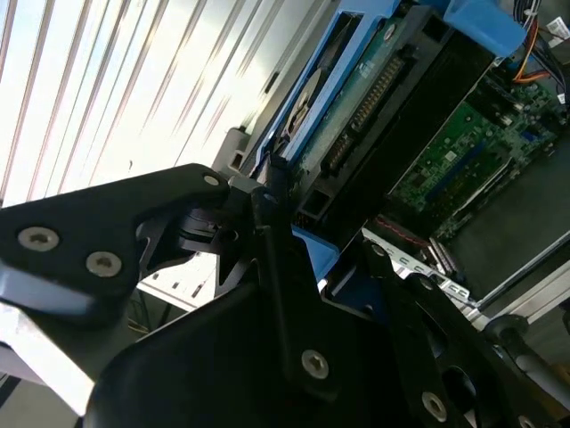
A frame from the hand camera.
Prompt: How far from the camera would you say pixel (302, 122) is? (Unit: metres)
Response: About 0.161 m from the camera.

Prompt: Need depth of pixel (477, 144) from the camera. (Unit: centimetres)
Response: The camera is 48.0 cm from pixel (477, 144).

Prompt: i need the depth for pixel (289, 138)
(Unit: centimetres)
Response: Looks like 17.6 cm.

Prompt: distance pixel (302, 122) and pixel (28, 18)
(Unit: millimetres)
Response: Around 479 mm.

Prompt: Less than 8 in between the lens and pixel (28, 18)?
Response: No.

